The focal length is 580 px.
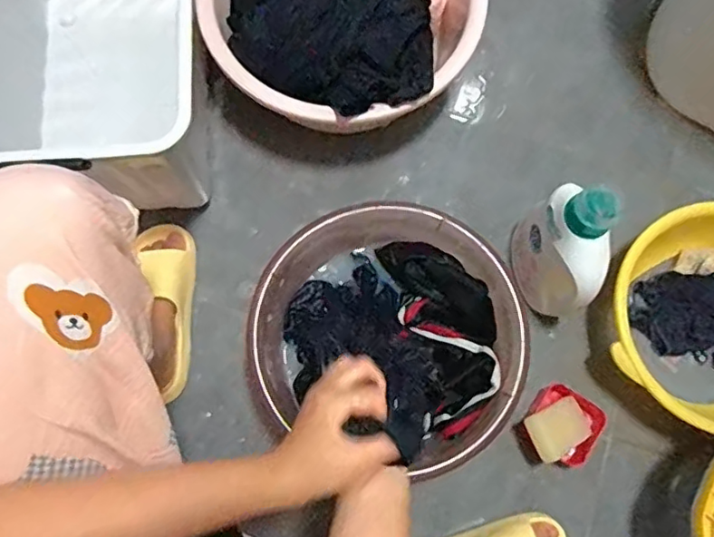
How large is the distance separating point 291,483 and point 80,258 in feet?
0.719

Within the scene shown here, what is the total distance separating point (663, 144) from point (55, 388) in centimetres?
86.2

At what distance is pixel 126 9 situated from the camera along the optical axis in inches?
34.93

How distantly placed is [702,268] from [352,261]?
49.1cm

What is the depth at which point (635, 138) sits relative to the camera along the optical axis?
0.866 m

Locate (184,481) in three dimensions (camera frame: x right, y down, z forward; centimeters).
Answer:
(-12.3, 15.1, 41.1)

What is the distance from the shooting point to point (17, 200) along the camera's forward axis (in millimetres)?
375

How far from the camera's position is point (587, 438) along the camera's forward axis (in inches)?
30.01

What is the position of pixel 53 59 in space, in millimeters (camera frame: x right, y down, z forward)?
(-458, -316, 873)

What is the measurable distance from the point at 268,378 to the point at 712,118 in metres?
0.759

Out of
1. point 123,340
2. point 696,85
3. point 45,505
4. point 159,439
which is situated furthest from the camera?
point 696,85

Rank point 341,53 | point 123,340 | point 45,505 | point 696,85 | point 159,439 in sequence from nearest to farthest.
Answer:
1. point 45,505
2. point 123,340
3. point 159,439
4. point 341,53
5. point 696,85

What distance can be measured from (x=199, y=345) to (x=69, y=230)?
1.457 feet

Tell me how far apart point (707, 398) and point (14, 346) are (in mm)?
836

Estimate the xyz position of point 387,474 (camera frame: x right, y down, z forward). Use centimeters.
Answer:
(2.4, 16.4, 45.9)

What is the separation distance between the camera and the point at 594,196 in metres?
0.618

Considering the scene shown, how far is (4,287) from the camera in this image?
36.1 cm

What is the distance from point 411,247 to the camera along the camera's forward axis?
2.584 ft

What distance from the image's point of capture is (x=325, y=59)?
28.52 inches

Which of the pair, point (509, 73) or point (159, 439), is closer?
point (159, 439)

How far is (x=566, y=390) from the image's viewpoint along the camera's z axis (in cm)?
77.8

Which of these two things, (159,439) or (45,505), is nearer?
(45,505)

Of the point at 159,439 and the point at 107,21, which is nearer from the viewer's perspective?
the point at 159,439
